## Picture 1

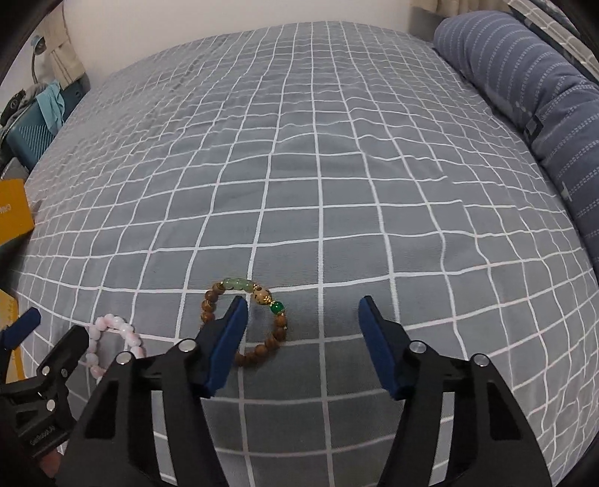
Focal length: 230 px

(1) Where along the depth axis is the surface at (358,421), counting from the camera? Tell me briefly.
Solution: Its depth is about 10.4 centimetres.
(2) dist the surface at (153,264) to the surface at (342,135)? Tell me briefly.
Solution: About 24.2 centimetres.
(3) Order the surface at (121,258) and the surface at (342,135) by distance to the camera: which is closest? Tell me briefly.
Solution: Closer: the surface at (121,258)
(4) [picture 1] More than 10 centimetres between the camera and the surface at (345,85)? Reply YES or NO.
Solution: YES.
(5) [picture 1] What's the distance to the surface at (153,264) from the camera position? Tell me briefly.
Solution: About 16.3 centimetres from the camera.
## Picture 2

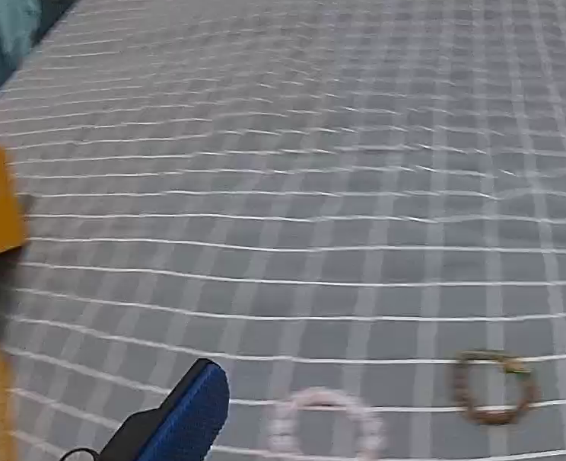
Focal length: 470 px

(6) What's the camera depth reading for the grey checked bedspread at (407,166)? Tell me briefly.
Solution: 46.3 centimetres, roughly.
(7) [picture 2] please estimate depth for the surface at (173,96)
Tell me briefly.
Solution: 67.8 centimetres from the camera.
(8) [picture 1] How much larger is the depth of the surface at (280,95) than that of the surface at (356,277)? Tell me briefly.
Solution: 16.7 centimetres farther.
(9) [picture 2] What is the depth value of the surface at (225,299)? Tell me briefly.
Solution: The camera is 38.5 centimetres from the surface at (225,299).
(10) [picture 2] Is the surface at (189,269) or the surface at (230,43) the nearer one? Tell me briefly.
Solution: The surface at (189,269) is nearer the lens.
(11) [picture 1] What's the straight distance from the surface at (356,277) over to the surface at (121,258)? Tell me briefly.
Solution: They're about 20.7 centimetres apart.
